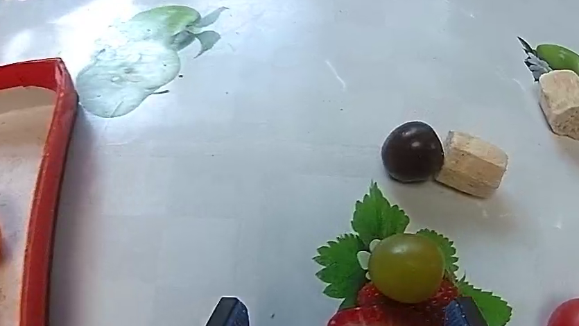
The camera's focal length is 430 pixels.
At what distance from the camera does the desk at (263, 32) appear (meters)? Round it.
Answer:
0.23 meters
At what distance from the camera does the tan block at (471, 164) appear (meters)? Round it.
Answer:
0.17 meters
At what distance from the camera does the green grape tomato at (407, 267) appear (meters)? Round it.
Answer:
0.15 meters
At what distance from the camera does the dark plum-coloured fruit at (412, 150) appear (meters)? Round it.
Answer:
0.17 meters
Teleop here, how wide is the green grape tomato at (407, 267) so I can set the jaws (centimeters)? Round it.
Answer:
3 centimeters
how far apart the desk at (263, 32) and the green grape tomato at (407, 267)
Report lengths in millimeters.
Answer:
158 millimeters
